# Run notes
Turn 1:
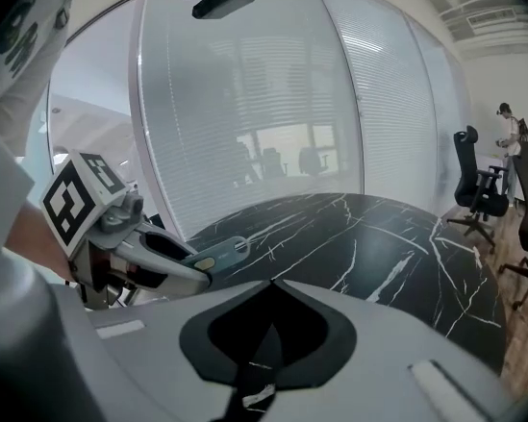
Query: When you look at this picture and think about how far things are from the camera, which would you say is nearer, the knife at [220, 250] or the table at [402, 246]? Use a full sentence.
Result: Between the knife at [220, 250] and the table at [402, 246], the one more in the foreground is the knife.
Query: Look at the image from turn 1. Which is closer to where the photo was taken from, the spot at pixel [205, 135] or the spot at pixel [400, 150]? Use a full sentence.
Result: Checking the spot at pixel [205, 135] against the spot at pixel [400, 150], the one with less depth is the spot at pixel [205, 135].
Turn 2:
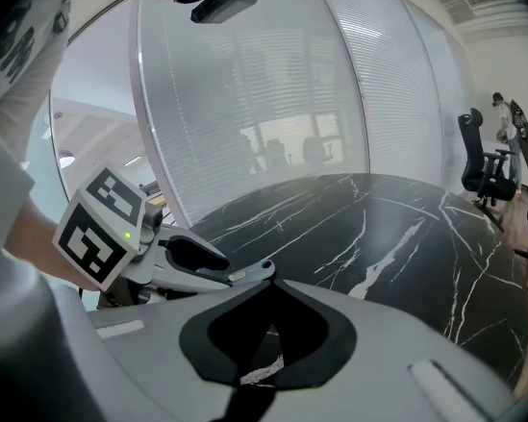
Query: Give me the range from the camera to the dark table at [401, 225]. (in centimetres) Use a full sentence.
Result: From where the picture was taken, the dark table at [401, 225] is about 20.4 cm away.
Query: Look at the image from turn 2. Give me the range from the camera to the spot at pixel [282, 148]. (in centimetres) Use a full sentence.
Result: Relative to the camera, the spot at pixel [282, 148] sits at a depth of 64.8 cm.
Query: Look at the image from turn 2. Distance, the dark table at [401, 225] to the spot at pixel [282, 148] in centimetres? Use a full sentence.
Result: The distance of the dark table at [401, 225] from the spot at pixel [282, 148] is about 57.5 cm.
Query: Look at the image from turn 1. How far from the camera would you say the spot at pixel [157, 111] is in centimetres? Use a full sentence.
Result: The distance from the camera to the spot at pixel [157, 111] is 50.4 cm.
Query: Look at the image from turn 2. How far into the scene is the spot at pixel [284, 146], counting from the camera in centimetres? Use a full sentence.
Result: The depth at the spot at pixel [284, 146] is 64.6 cm.
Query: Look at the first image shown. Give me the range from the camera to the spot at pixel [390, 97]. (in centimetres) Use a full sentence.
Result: The estimated depth of the spot at pixel [390, 97] from the camera is 57.8 cm.
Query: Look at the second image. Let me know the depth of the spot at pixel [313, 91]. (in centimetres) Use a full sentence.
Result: From where the picture was taken, the spot at pixel [313, 91] is about 55.5 cm away.
